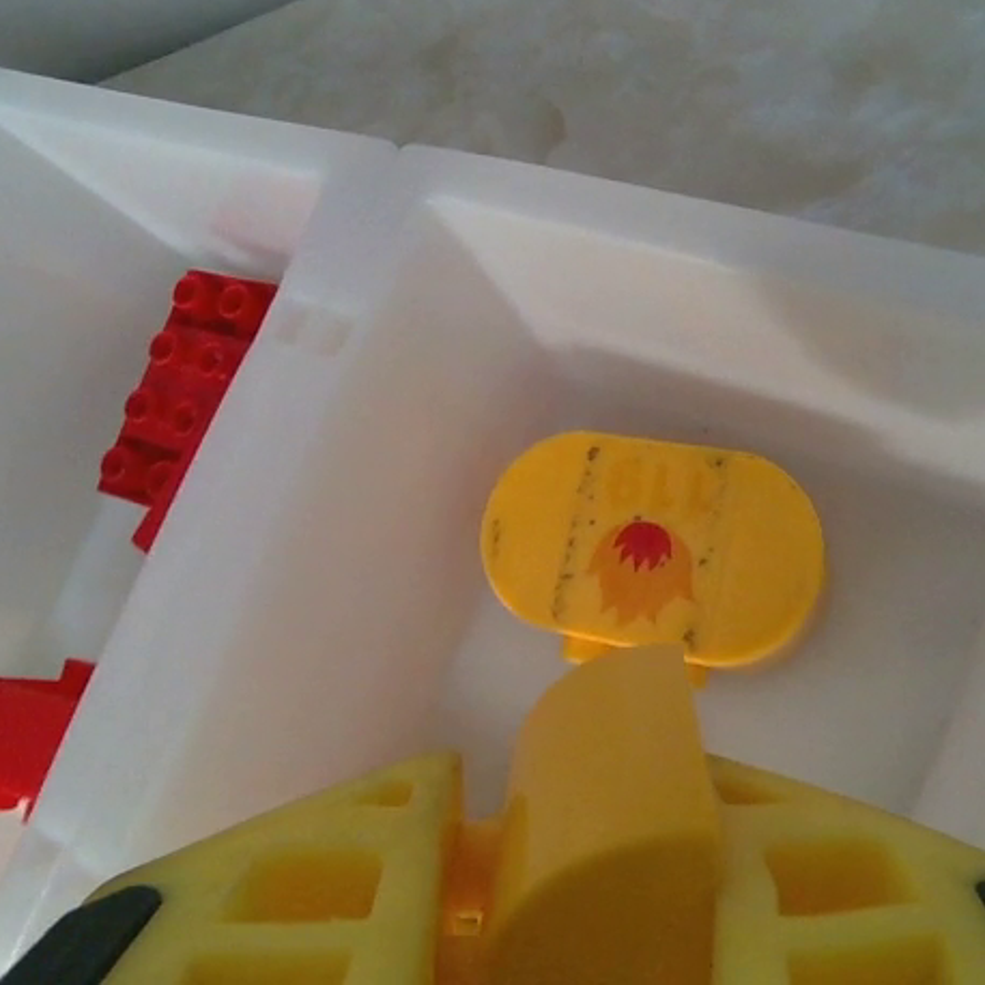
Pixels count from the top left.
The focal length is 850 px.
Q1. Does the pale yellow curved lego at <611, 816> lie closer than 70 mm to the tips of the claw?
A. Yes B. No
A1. A

